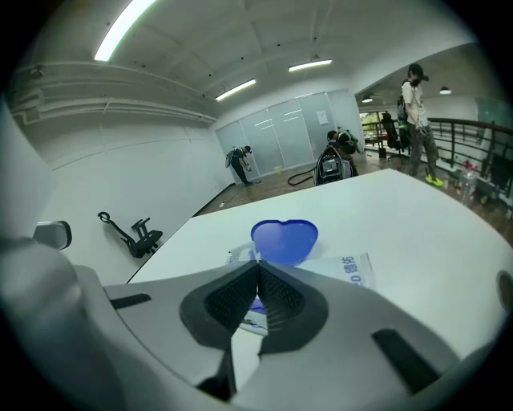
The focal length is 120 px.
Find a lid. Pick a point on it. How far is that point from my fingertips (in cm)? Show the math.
Where the fingertips would meet: pixel (252, 260), depth ≈ 10.7 cm
Lid: pixel (284, 239), depth ≈ 18.8 cm
Ahead = object depth - fingertip depth = 18.8 - 10.7 = 8.1 cm
Right of the fingertips ≈ 4.8 cm
Down from the fingertips ≈ 0.5 cm
Straight-line distance = sqrt(ahead^2 + right^2 + down^2) = sqrt(8.1^2 + 4.8^2 + 0.5^2) = 9.4 cm
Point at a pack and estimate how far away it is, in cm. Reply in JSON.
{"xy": [351, 270], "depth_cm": 11.2}
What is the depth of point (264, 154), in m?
4.11
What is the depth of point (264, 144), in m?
3.96
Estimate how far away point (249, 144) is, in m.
4.06
